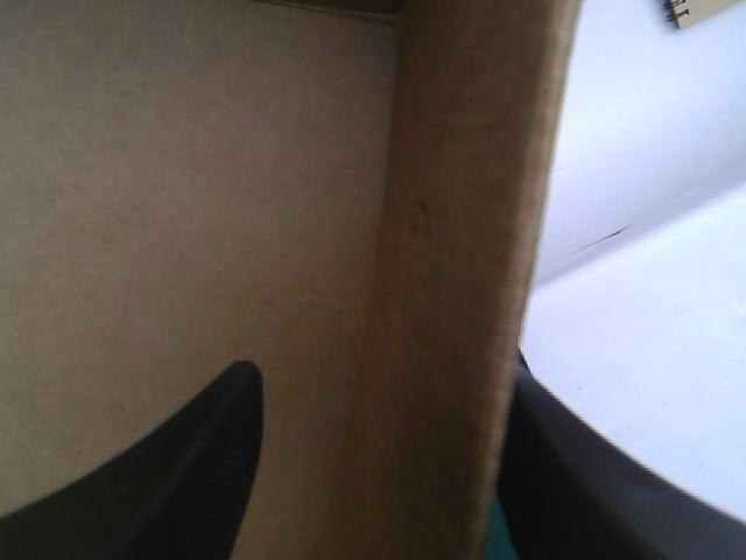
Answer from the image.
**Question:** Does the box @ (296,189) appear on the left or right relative to the tool tip?
**Answer:** left

**Question:** how far in front of the tool tip is the box @ (296,189), along the approach
**Answer:** 63 mm

